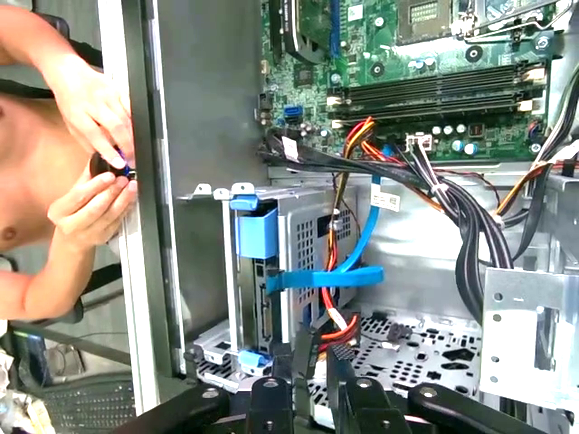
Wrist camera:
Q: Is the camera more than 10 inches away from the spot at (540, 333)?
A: No
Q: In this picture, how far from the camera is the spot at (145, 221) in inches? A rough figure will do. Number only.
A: 10
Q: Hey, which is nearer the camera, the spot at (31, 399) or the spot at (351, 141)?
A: spot at (351, 141)
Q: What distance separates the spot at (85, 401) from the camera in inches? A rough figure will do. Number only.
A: 34
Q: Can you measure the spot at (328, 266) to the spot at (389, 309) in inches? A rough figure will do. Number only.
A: 4
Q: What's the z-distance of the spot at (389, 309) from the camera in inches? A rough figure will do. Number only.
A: 14
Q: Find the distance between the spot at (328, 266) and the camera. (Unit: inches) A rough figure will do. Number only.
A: 11
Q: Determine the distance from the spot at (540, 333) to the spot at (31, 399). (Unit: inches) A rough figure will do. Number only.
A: 49
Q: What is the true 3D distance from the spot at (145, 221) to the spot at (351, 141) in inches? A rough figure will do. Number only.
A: 6
